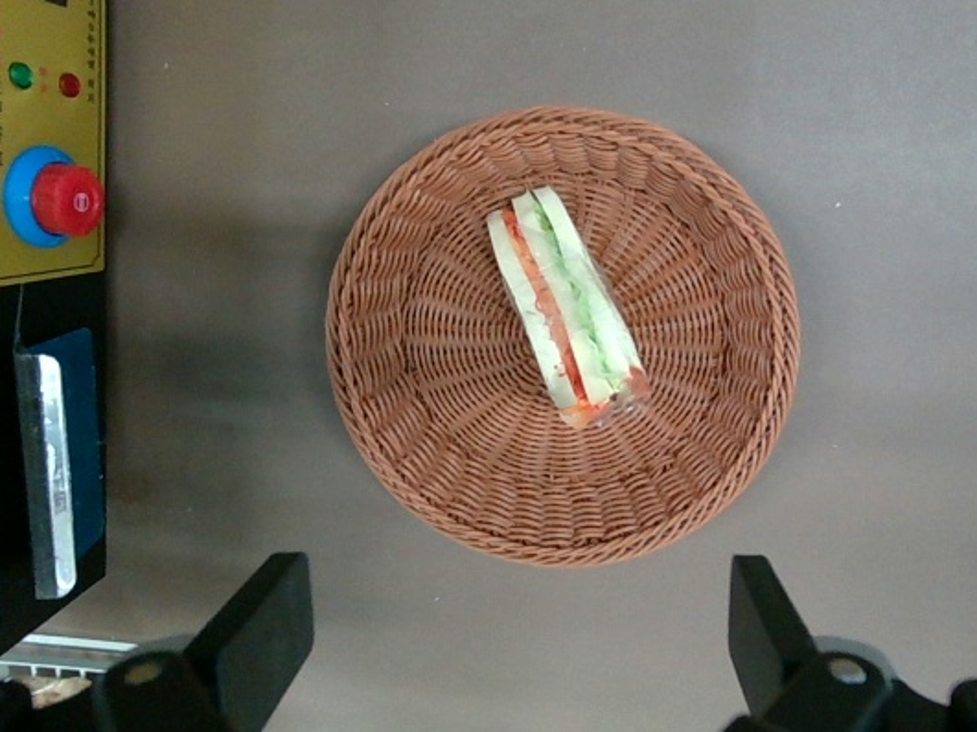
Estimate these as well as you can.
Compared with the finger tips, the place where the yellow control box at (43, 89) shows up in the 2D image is higher.
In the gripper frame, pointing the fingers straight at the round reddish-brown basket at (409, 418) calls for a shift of 0.102 metres left and 0.057 metres down.
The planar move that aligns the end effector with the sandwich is 0.006 metres right and 0.027 metres up.
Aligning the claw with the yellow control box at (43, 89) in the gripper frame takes 0.290 metres left and 0.151 metres up.
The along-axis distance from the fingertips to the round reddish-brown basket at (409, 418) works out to 0.320 metres.
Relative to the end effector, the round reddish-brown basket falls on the left.
